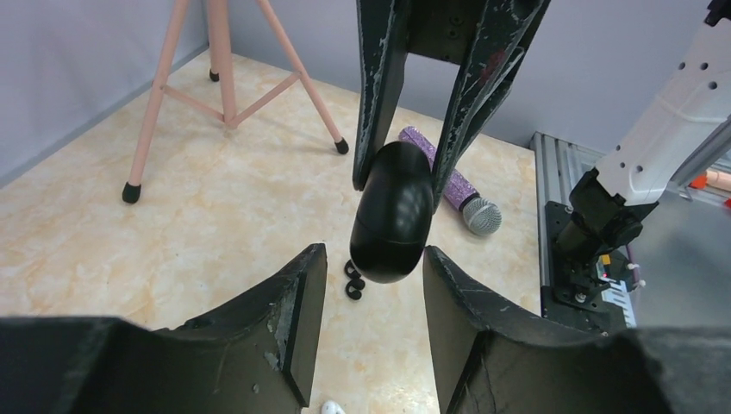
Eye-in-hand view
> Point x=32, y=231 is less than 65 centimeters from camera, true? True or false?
true
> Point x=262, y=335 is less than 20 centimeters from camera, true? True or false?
true
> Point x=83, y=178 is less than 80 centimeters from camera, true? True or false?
true
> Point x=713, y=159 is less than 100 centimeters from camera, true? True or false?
true
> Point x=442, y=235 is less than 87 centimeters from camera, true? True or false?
true
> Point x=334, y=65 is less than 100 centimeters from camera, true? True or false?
true
